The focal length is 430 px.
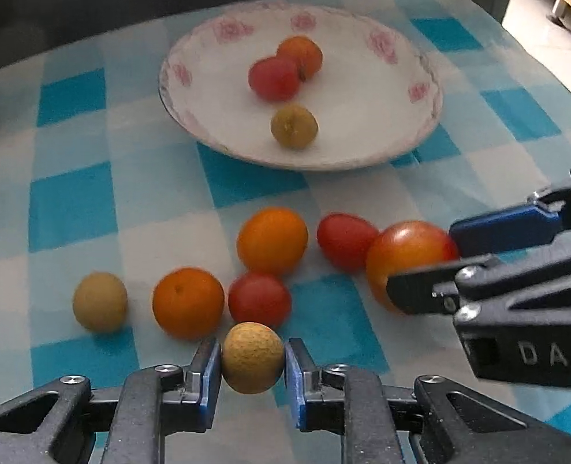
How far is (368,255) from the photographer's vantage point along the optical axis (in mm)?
192

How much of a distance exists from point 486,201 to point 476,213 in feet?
0.044

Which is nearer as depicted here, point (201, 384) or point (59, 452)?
point (59, 452)

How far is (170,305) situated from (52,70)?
10.27 inches

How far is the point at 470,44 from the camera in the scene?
35.2 cm

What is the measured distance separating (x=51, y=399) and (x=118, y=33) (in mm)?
342

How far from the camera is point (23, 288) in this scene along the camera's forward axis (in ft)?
0.653

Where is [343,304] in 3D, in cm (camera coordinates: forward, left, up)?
(20.9, -2.9, -3.5)

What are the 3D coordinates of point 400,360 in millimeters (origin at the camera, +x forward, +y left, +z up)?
(193, -55, -60)

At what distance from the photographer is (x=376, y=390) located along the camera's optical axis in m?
0.094

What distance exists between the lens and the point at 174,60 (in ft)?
0.876

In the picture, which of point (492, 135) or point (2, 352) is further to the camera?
point (492, 135)

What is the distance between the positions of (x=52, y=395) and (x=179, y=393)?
32 mm

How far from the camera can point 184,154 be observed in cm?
25.9

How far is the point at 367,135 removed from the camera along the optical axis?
10.36 inches

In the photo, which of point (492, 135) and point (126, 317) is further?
point (492, 135)

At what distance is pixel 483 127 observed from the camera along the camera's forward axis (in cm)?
28.8

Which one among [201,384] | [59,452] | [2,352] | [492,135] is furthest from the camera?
[492,135]

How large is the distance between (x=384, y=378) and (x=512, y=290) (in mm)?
98

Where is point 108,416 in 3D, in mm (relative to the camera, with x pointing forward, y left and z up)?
(91, 42, -44)

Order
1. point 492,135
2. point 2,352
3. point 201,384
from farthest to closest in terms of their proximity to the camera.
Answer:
point 492,135, point 2,352, point 201,384

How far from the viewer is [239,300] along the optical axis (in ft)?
0.610

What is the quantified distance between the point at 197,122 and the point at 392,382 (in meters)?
0.180
